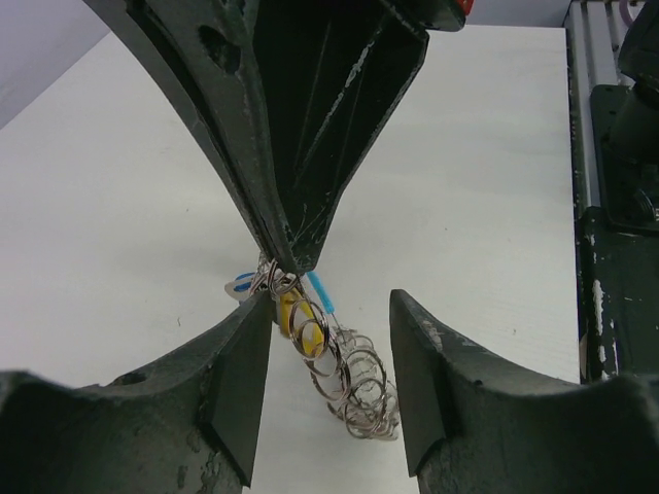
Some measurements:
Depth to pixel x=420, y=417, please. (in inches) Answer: 3.9 in
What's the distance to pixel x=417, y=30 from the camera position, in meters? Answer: 0.105 m
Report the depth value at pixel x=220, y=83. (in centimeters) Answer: 7.8 cm
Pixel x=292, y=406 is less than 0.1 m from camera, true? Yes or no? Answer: no
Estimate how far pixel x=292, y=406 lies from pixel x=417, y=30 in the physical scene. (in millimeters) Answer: 254 mm
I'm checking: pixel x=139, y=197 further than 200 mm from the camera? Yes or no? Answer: yes
